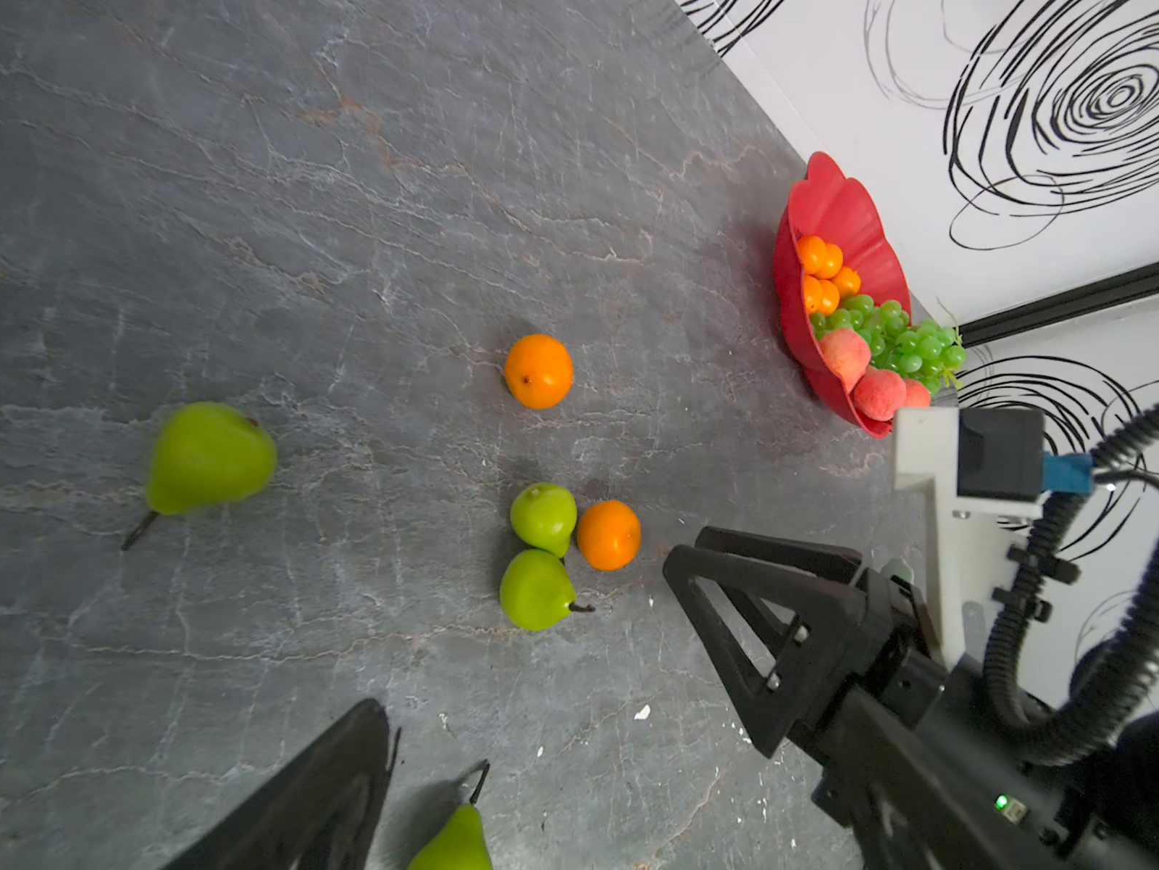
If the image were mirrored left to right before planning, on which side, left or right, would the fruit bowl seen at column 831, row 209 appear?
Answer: left
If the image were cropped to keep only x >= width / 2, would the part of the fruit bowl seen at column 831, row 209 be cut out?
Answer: no
